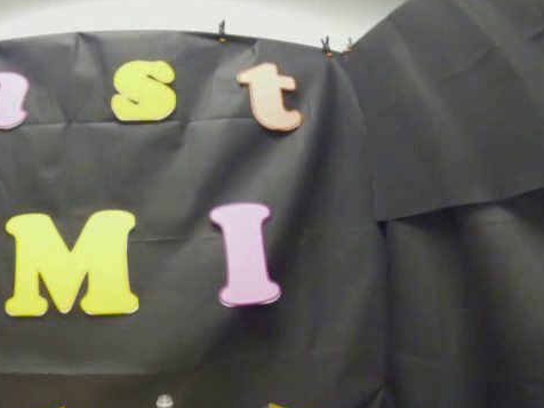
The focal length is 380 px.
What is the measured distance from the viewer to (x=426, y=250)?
36.88 inches

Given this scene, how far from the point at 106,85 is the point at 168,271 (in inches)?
27.86

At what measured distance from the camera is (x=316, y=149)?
1.151 metres

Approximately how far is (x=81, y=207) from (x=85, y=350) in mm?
444

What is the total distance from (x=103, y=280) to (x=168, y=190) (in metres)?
0.336

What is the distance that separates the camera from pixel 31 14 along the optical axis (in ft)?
3.372

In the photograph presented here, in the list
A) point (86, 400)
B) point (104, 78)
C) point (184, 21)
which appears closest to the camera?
point (86, 400)

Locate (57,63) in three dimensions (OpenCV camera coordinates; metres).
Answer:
(-0.657, -0.583, 1.020)

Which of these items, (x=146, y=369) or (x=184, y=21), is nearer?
(x=146, y=369)

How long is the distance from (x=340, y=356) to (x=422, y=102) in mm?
852

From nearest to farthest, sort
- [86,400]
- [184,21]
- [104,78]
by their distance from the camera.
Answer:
[86,400] → [104,78] → [184,21]

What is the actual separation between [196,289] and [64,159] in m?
0.566

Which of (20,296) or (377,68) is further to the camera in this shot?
(377,68)

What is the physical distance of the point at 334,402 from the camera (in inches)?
37.02

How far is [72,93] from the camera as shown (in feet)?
3.306

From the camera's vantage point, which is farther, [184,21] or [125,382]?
[184,21]

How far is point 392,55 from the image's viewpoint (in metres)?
1.083

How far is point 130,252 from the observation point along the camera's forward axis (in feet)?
2.988

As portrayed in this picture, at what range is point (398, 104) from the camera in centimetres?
107.1

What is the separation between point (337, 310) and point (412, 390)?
347mm

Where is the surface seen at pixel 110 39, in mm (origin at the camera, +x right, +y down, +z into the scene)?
(-511, -707, 1130)

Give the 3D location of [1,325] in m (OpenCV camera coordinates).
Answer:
(-0.692, 0.342, 0.719)

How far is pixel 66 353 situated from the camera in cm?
76.6
